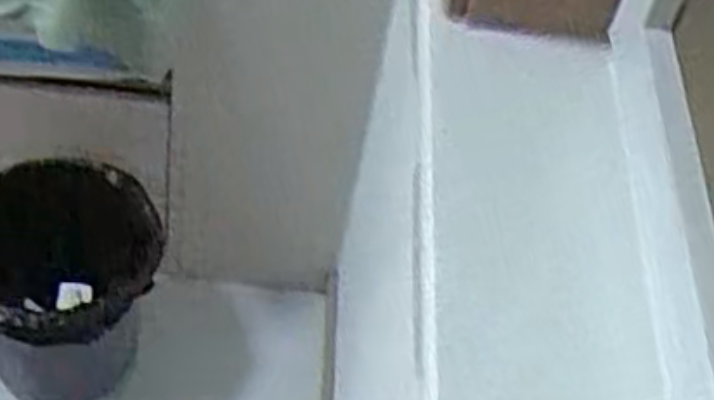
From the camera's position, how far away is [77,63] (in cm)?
138.9

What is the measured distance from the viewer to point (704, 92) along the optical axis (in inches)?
31.70

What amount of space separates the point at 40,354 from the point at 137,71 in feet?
1.254

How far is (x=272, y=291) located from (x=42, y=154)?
15.93 inches

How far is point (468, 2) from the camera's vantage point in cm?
91.1

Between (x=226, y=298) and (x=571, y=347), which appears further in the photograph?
(x=226, y=298)

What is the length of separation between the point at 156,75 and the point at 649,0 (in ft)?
2.594

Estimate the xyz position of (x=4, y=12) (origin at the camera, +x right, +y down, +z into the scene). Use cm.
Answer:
(-40.3, -21.4, 129.8)

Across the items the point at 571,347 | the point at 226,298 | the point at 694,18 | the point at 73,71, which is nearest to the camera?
the point at 694,18

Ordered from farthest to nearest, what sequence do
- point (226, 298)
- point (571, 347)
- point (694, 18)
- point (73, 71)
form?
point (226, 298) → point (73, 71) → point (571, 347) → point (694, 18)

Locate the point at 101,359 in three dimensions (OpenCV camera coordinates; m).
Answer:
(-0.318, 0.198, 1.429)

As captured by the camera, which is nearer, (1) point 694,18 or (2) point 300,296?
(1) point 694,18

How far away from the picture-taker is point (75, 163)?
1475mm

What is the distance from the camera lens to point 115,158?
60.07 inches

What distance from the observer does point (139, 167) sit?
154.0cm

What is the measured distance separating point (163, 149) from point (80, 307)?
0.231 metres

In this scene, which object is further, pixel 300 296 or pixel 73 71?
pixel 300 296

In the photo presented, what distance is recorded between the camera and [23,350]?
147.7 cm

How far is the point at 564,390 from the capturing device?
1.205m

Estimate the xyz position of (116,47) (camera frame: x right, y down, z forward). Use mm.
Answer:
(-284, -180, 1351)

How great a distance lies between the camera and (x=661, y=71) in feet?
2.753

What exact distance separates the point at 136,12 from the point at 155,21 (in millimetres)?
28

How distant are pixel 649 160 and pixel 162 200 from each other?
2.433 feet
